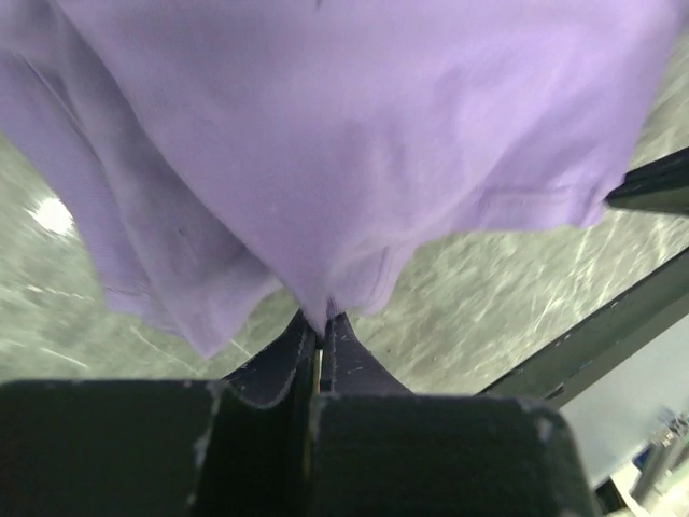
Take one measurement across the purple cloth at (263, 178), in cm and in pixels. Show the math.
Actual size ≈ 22.0 cm
Opposite edges: (46, 178), (621, 178)
Size in the image = 621 - 46 = 575 px
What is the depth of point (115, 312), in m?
0.166
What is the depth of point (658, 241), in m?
0.340
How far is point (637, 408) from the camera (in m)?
0.582
